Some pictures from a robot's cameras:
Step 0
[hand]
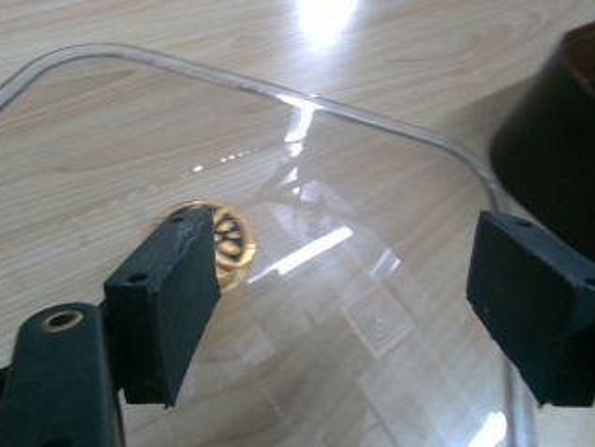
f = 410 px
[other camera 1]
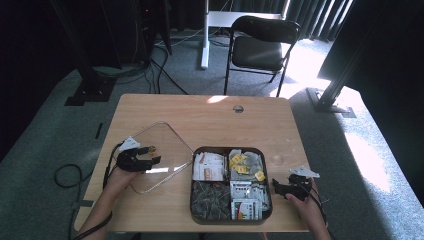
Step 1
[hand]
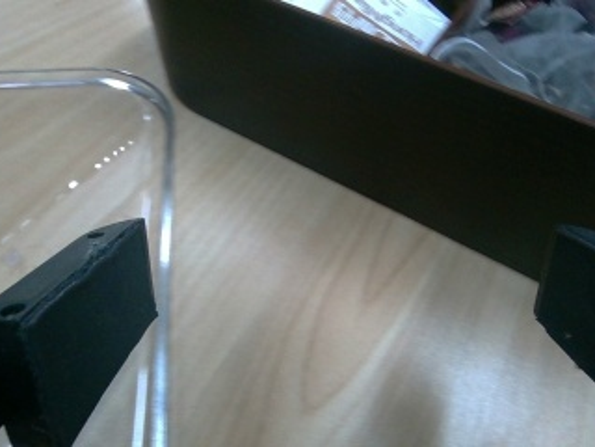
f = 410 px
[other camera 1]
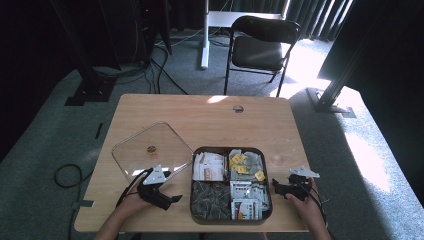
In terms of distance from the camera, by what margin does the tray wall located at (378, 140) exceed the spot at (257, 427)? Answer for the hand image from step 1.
The tray wall located at (378, 140) sits 2 cm further back.
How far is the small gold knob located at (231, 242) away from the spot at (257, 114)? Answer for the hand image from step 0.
The distance is about 11 cm.
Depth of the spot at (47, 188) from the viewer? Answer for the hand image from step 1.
Around 15 cm.
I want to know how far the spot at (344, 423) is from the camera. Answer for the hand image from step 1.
About 11 cm from the camera.
